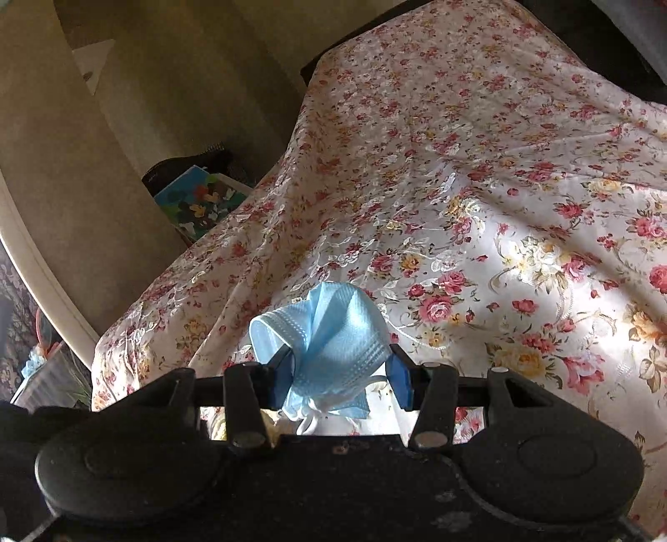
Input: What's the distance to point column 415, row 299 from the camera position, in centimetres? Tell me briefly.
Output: In this image, the depth of point column 415, row 299 is roughly 24.7 centimetres.
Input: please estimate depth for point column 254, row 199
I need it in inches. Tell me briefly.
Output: The camera is separated from point column 254, row 199 by 26.8 inches.
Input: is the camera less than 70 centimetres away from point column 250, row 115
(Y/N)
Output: N
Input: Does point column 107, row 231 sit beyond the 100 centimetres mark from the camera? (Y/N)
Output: N
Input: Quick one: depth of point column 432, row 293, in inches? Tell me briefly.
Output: Point column 432, row 293 has a depth from the camera of 9.5 inches.
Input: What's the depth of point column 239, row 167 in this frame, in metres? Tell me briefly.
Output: In this image, the depth of point column 239, row 167 is roughly 1.149 metres.
